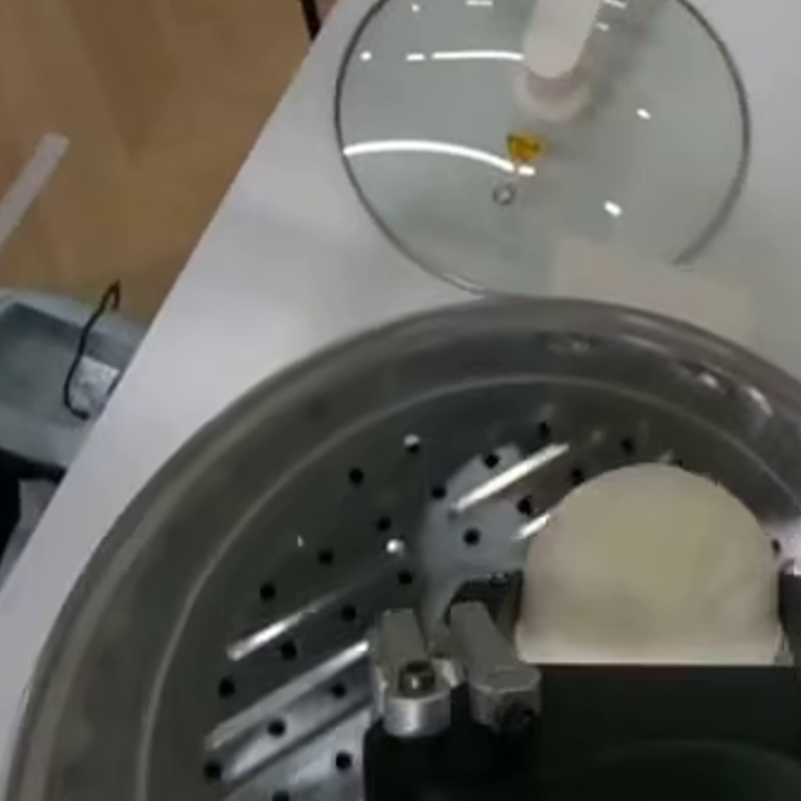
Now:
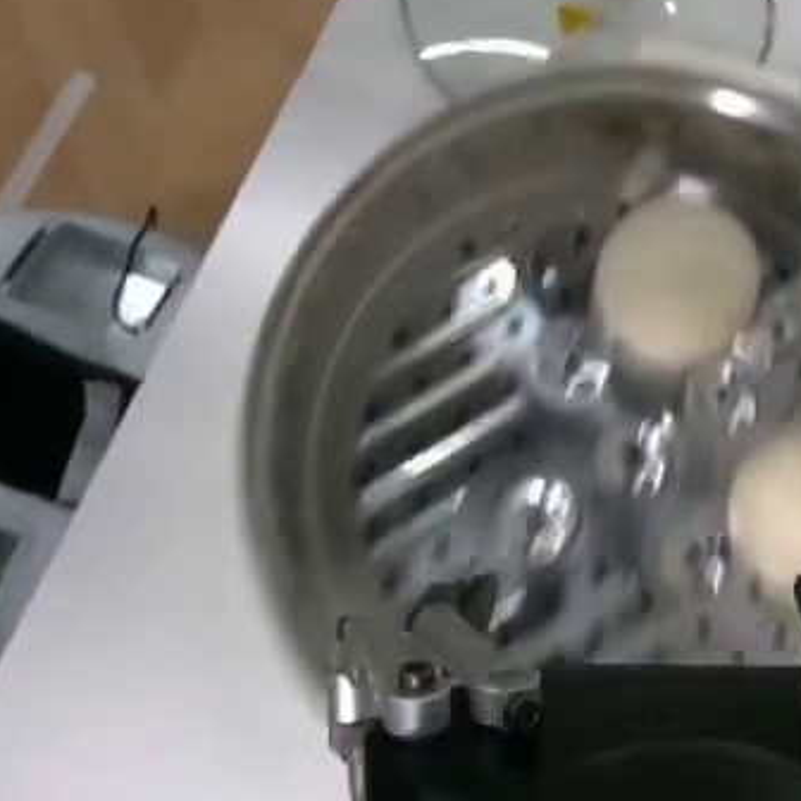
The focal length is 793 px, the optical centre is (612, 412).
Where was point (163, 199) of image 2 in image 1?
[128, 273]
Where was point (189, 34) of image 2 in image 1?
[168, 98]
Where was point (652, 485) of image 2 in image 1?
hidden
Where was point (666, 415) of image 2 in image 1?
hidden
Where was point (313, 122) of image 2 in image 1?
[234, 258]
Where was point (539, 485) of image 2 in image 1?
hidden
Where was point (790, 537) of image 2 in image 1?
out of view
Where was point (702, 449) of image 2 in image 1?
hidden
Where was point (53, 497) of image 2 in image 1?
out of view
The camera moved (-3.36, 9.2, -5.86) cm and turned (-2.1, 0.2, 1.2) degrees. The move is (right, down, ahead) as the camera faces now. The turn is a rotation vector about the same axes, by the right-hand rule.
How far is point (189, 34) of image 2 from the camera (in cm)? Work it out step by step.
Match in image 1: (168, 98)
Lens distortion: small
Without the rotation = (168, 98) rotated by (2.1, -0.2, -1.2) degrees = (151, 73)
Shift in y = 73 - 34 = 39 px
Pixels from centre = 73 - 412 = -339 px
Depth = (focal length * move down - pixels from centre * move ahead) / shift = (793 * 9.2 - (-339) * (-5.86)) / 39 = (7295.6 - 1986.54) / 39 = 5309.06 / 39 = 136.1 cm
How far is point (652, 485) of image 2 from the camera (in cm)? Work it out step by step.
Match in image 1: hidden, so can't triangulate
Depth by eye ~ 35.6 cm
